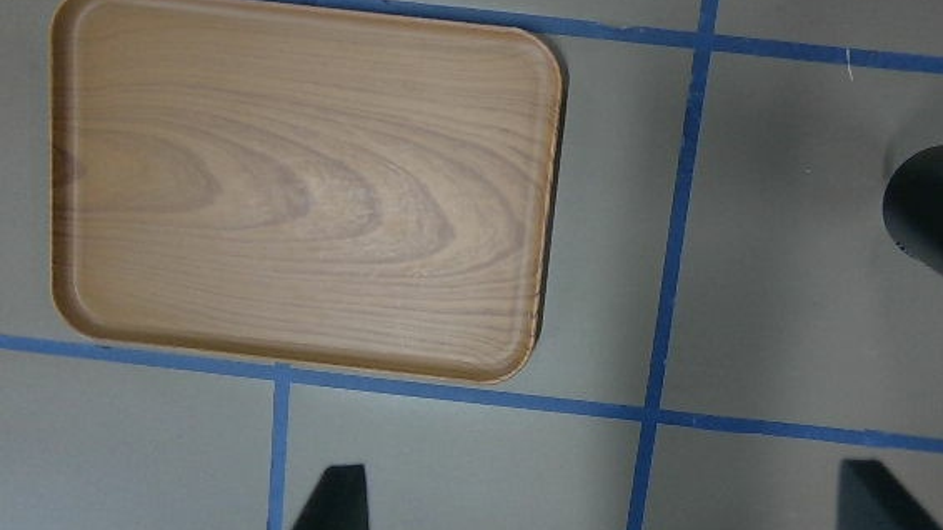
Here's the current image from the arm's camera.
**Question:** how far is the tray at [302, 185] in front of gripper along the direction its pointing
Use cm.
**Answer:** 32.8 centimetres

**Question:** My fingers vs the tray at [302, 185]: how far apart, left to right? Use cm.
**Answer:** 16.0 centimetres to the left

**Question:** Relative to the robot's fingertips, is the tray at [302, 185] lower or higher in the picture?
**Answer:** higher

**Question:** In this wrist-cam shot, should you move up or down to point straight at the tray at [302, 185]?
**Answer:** up

